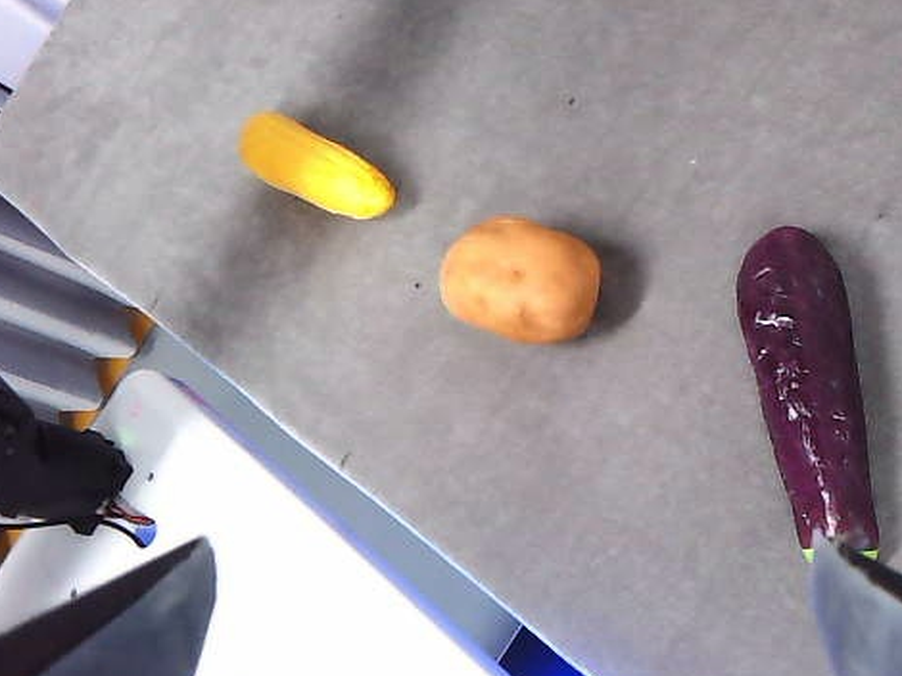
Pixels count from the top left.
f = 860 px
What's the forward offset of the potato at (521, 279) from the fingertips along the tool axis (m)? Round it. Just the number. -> 0.30
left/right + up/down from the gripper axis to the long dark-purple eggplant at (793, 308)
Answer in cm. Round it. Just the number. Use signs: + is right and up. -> [12, -3]
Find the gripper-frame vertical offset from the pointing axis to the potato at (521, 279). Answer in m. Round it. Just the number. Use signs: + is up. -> -0.03
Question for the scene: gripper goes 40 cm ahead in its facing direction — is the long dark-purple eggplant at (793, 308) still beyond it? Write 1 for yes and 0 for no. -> 0
